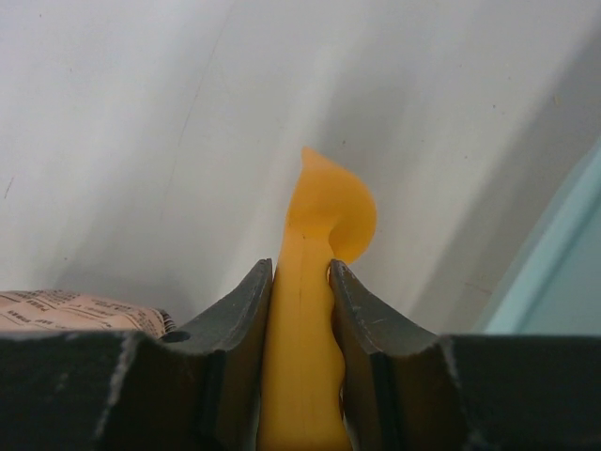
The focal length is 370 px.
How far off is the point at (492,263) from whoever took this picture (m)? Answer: 0.259 m.
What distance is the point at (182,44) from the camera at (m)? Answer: 0.376 m.
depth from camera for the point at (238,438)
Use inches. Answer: 3.1 in.
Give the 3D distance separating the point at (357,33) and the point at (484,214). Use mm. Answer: 190 mm.
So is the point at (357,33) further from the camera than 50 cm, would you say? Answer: No.
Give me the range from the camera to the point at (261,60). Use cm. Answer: 34.5 cm.
